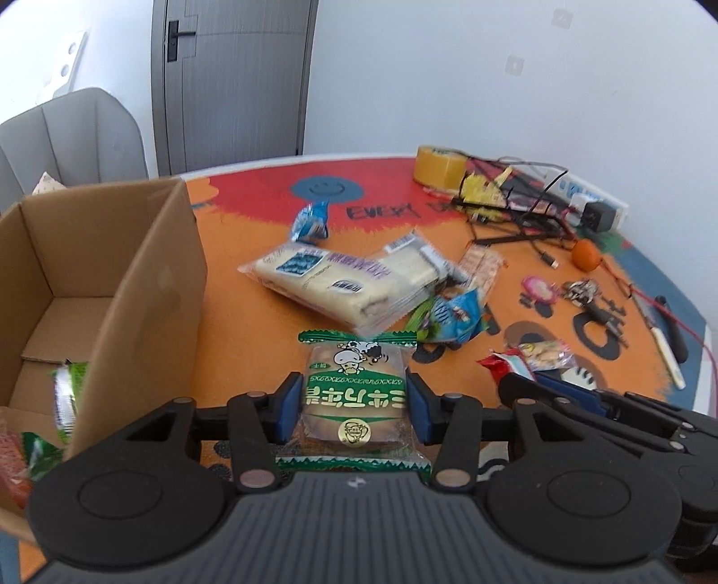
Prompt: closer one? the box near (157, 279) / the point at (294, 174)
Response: The box near (157, 279).

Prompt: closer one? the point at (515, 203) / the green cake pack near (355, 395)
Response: The green cake pack near (355, 395).

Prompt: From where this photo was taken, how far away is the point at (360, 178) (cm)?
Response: 46.6 centimeters.

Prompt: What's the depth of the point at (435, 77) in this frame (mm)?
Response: 873 millimeters.

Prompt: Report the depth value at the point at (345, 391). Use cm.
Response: 13.9 centimeters.

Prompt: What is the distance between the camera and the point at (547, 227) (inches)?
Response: 17.0 inches.

